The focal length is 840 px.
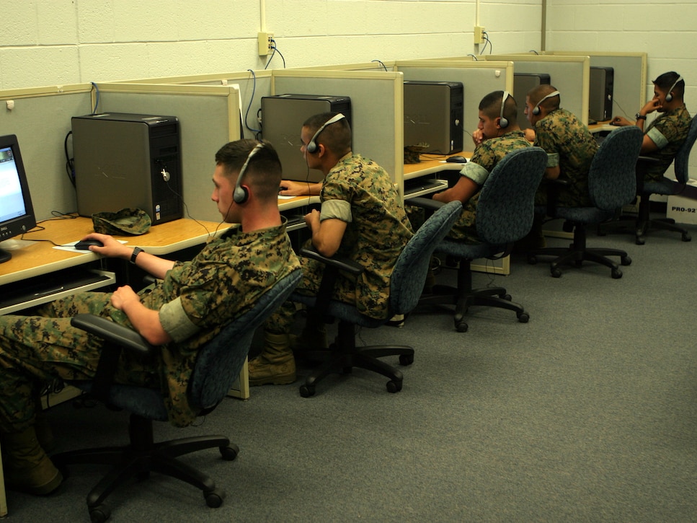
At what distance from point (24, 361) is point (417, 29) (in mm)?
3519

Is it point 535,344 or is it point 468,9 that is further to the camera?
point 468,9

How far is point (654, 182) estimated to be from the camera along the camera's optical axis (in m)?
5.09

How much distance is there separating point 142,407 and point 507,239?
1978 millimetres

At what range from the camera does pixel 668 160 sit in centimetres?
503

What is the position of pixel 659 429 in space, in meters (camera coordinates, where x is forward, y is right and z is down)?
(2.73, 1.01, 0.55)

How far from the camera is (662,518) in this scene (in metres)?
2.22

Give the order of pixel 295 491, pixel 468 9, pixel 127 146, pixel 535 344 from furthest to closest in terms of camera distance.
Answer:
pixel 468 9
pixel 535 344
pixel 127 146
pixel 295 491

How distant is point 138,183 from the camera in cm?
288

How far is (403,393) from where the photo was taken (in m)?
3.03

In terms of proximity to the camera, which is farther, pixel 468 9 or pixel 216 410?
pixel 468 9

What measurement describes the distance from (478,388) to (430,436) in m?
0.44

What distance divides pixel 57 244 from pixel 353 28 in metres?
2.41

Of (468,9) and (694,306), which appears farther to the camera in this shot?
(468,9)

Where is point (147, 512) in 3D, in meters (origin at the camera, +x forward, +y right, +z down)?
(2.26, -0.54, 0.67)

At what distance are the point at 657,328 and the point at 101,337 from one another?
8.33 feet

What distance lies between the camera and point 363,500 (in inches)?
91.3

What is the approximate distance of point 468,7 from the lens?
5445 millimetres

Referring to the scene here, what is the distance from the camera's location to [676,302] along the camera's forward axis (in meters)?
4.01

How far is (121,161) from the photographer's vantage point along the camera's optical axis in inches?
114

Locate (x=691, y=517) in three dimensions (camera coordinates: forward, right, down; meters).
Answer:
(2.22, 0.91, 0.68)

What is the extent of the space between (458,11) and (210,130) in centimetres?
299

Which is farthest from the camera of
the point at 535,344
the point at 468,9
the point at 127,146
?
the point at 468,9
